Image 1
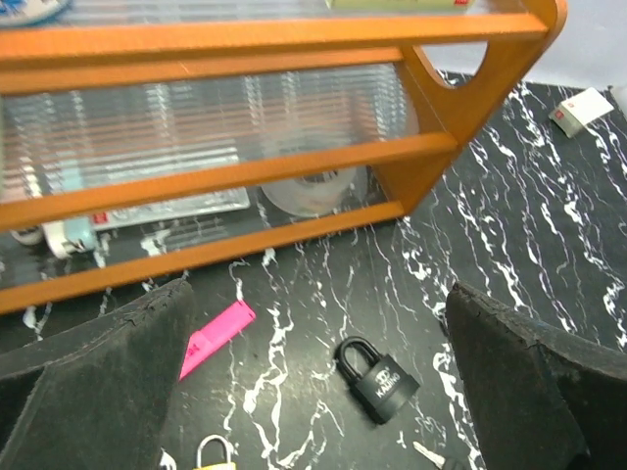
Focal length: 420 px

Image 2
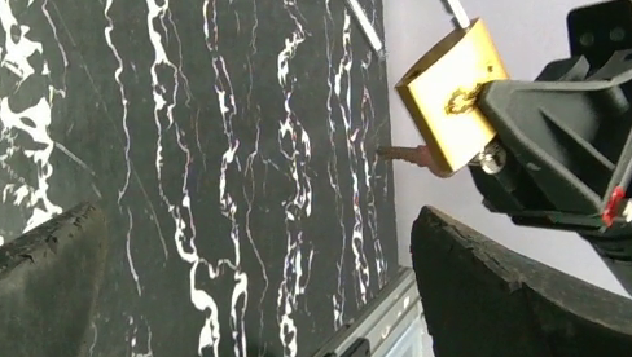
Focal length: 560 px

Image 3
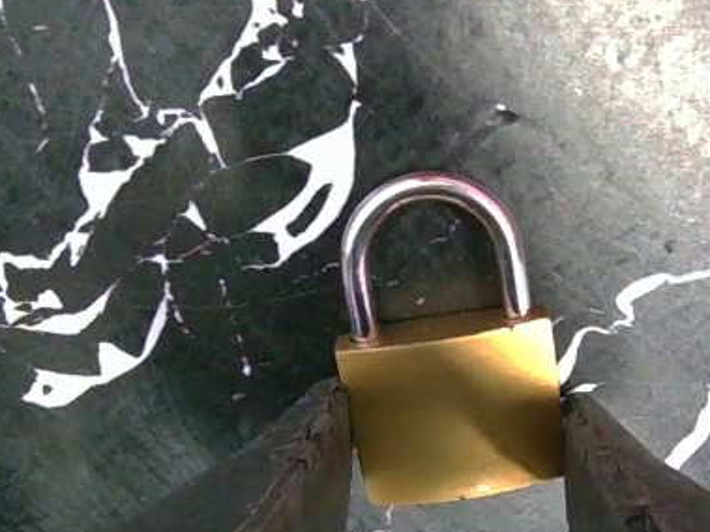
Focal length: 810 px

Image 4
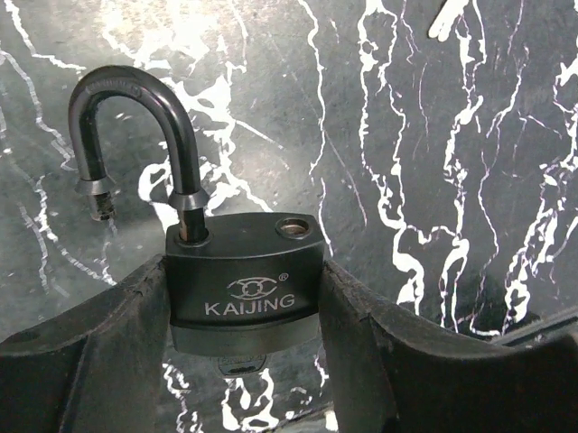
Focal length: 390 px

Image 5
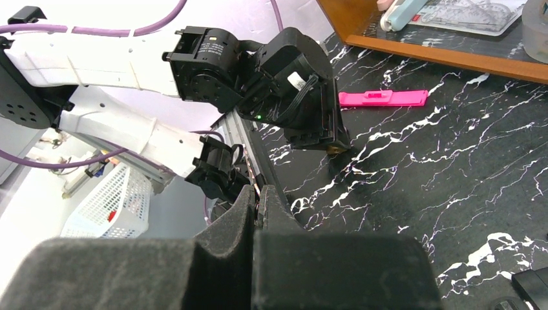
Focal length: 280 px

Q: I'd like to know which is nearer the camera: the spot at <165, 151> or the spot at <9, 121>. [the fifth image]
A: spot at <165, 151>
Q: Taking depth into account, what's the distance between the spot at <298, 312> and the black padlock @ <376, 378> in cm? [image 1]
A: 10.9
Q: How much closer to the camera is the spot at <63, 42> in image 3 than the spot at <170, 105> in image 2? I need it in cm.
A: 21.8
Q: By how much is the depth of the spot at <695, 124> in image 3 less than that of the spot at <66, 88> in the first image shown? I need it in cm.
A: 22.4
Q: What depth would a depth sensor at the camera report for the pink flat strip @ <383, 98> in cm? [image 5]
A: 46.9
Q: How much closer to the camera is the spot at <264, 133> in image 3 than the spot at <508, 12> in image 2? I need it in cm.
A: 52.5
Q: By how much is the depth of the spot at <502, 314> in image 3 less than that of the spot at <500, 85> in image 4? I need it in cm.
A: 12.2
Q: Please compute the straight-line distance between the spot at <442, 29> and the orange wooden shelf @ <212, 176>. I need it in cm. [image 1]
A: 19.9
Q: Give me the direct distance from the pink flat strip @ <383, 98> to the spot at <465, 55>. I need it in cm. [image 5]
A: 12.6
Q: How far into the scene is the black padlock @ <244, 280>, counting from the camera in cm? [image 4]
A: 12.5
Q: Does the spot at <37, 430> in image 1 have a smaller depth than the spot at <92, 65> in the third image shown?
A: yes
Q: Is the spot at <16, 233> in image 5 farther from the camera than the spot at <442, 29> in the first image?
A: yes
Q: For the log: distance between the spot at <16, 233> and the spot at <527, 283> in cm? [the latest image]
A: 205.6
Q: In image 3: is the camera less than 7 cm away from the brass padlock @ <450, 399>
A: no
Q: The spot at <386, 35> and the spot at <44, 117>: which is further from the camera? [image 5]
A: spot at <386, 35>
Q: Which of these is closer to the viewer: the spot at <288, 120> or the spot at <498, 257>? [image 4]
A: spot at <288, 120>
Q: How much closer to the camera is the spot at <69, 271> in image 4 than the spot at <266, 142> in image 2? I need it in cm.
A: 25.4
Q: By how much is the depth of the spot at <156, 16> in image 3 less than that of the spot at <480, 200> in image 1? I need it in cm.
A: 48.2
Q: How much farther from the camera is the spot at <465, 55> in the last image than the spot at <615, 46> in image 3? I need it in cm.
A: 27.7
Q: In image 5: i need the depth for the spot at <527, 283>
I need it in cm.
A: 24.3
